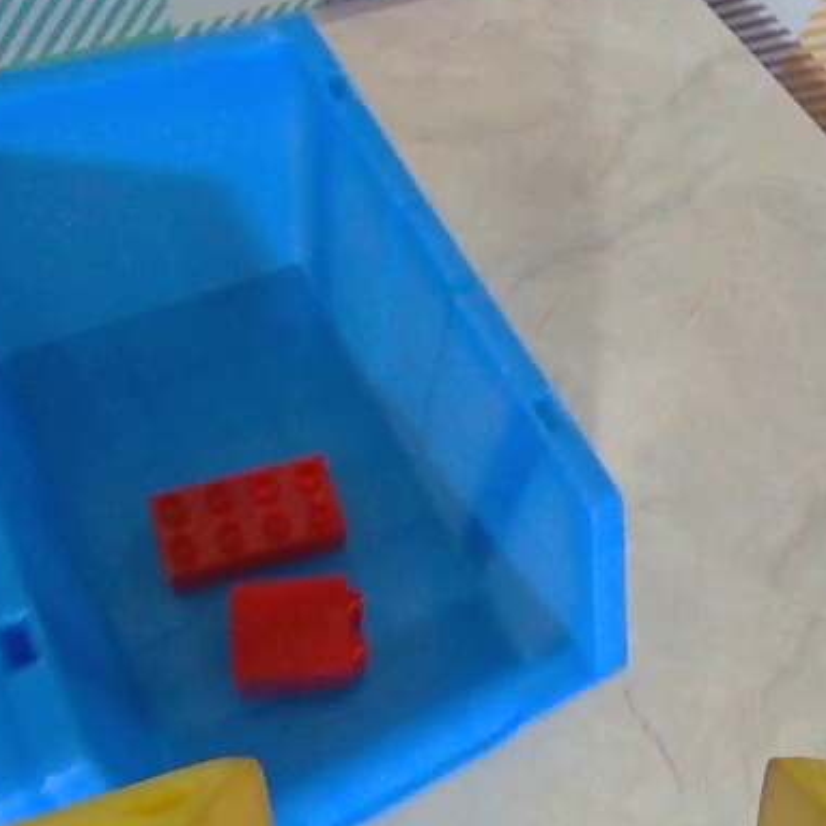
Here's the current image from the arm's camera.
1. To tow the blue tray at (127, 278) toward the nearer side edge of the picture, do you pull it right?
No
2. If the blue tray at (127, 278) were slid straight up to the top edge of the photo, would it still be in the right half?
No
